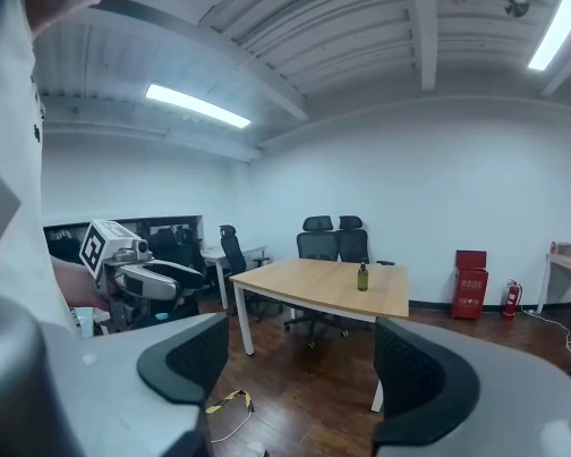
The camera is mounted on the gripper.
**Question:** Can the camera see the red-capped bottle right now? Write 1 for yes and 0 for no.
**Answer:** 0

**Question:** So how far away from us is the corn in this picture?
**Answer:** No corn in view

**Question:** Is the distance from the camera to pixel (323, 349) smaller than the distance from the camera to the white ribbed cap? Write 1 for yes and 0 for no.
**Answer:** Not in frame

**Question:** Locate a bottle and estimate the distance from the camera (metres).
**Answer:** (361, 278), 0.648 m

